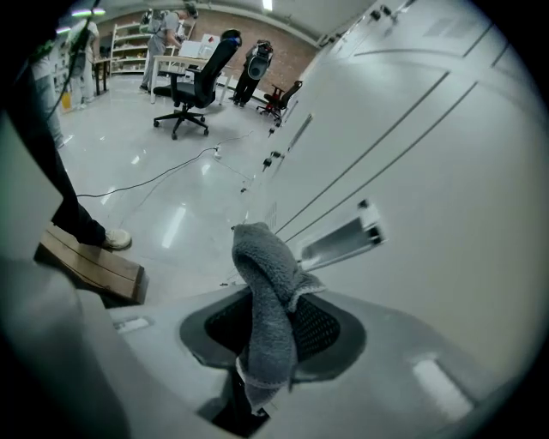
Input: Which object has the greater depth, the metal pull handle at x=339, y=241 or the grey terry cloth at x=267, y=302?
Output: metal pull handle
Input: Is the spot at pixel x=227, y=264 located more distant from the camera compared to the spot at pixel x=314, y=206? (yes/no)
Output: yes
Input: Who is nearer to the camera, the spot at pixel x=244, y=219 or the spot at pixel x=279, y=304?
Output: spot at pixel x=279, y=304
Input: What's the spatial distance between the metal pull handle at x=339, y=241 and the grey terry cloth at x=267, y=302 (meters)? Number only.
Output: 0.081
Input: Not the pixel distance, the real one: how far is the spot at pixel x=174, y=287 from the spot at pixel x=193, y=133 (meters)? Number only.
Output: 1.517
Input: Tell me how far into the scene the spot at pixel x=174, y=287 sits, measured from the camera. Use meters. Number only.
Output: 0.524
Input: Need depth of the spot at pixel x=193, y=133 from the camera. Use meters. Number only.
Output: 1.154
